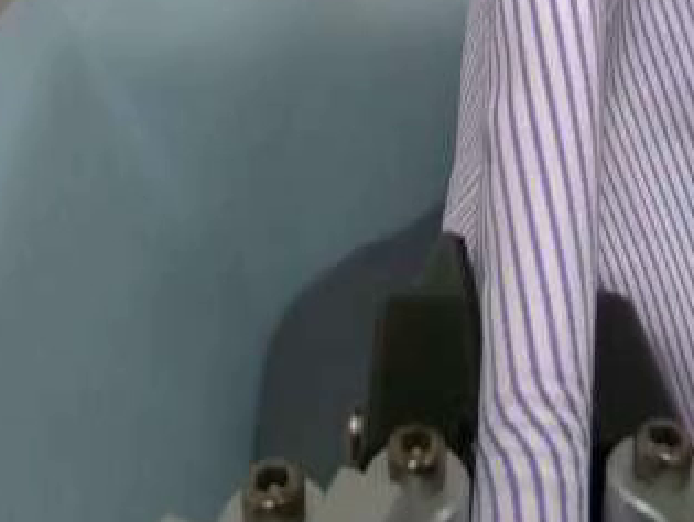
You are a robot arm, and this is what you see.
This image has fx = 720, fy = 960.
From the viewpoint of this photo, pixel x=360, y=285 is 33 in away.
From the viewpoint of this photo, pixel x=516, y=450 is 4 in away.
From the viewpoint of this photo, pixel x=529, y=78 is 4 in away.
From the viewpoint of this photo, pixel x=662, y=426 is 4 in away.
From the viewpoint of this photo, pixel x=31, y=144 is 26 in away.
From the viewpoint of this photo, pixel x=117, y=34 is 29 in away.
